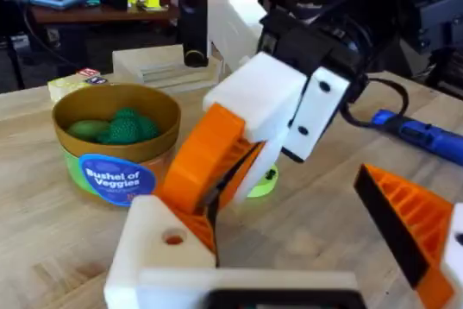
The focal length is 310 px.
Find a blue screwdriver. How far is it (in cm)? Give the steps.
Position in the image: (456, 148)
Endpoints: (429, 151), (437, 127)
Span in pixels = √((437 - 429)² + (151 - 127)²) = 25 px
True span ≈ 4.3 cm
Distance = focal length · true span / span in pixels = 310 · 4.3 / 25 = 53.3 cm
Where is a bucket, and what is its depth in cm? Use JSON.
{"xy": [115, 171], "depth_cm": 31.6}
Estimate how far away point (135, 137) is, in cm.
31.9
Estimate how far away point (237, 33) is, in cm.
23.9
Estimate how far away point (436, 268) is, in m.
0.11
